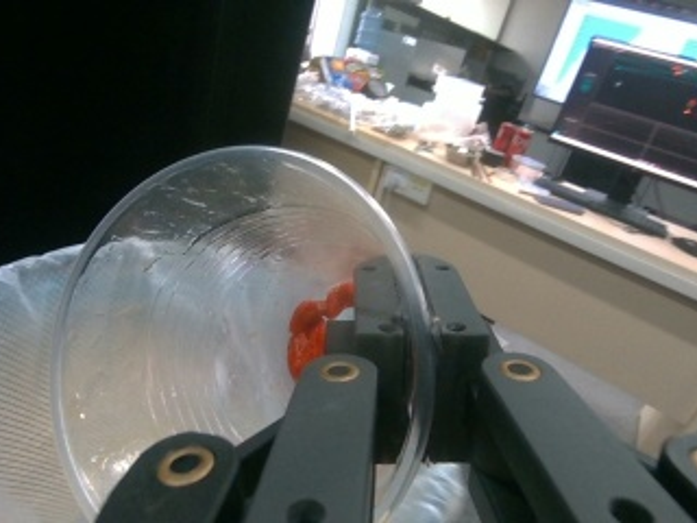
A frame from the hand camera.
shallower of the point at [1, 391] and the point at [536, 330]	point at [1, 391]
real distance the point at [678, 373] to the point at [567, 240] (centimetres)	49
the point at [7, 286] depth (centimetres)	24
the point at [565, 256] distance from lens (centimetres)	142
